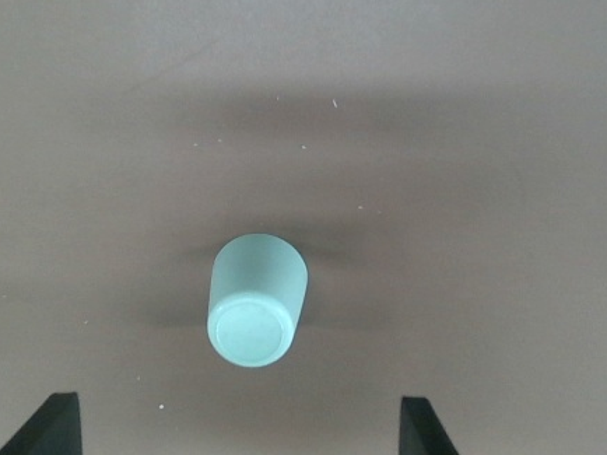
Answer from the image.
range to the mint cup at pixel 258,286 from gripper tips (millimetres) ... 192
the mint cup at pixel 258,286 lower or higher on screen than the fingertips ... higher
